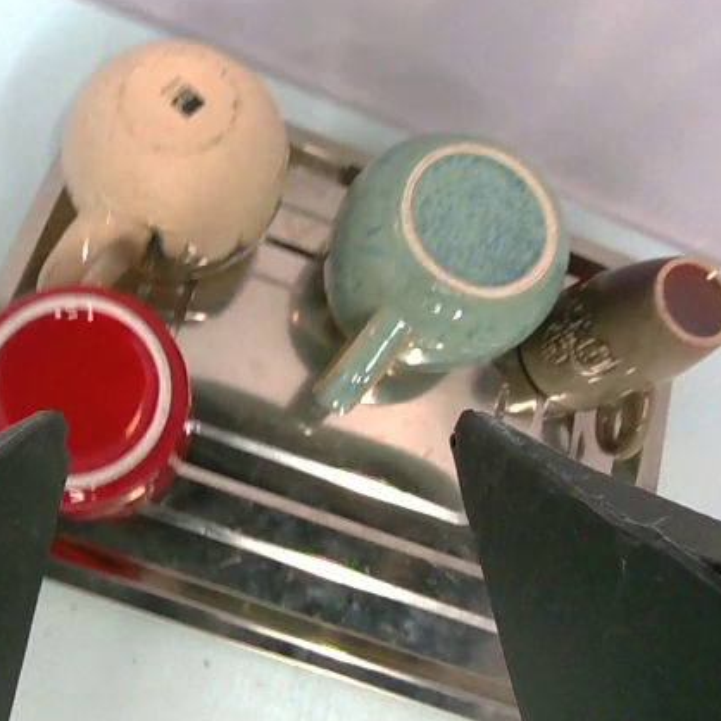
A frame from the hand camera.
Prompt: Does hugging the right side of the frame give more or less clearance from the small brown mug at pixel (626, 330) than hugging the left side?
A: less
B: more
Response: A

Prompt: If the photo were mistakenly rotated 180 degrees and then flipped top-to-bottom, which side of centre would the cream mug at pixel (175, 145) be on, left or right?
A: left
B: right
Response: B

Prompt: Measuring in pixels up from the bottom edge of the photo, is the red mug at pixel (81, 352) at a greater height than the cream mug at pixel (175, 145)?
A: no
B: yes
Response: A

Prompt: If something struck the red mug at pixel (81, 352) on its left as seen in the photo, would the red mug at pixel (81, 352) move toward the middle or the edge of the frame?
A: the middle
B: the edge
Response: A

Prompt: To give the teal mug at pixel (447, 263) more sideways clearance from the small brown mug at pixel (626, 330), which way should the teal mug at pixel (447, 263) be slid in the image, left or right?
A: right
B: left
Response: B

